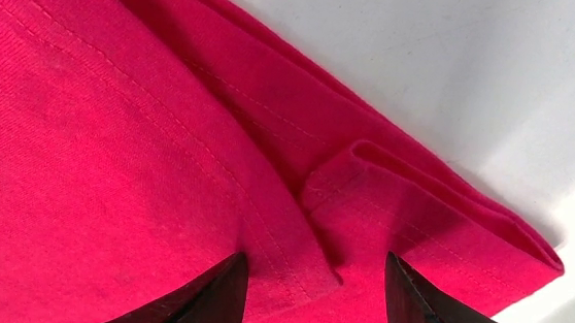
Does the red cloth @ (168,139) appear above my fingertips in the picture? Yes.
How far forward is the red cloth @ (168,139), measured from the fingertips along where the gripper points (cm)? 1.2 cm.
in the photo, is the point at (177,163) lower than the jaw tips No.
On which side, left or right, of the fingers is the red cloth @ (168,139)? Left.
